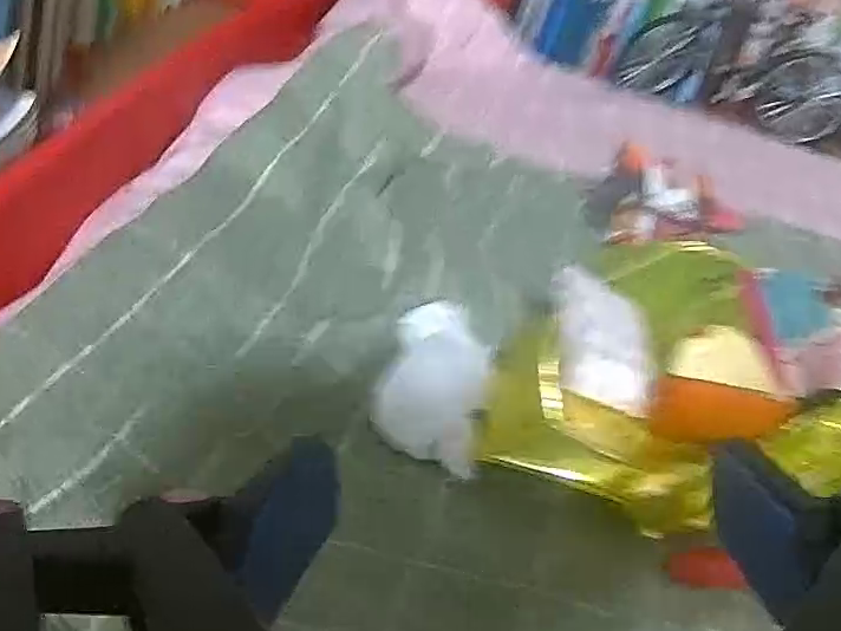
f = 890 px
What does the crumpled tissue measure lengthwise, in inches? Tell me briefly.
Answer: Roughly 1.8 inches.
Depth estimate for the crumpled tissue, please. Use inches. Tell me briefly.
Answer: 9.1 inches or so.
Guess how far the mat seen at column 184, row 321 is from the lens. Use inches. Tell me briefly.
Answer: Roughly 8.9 inches.
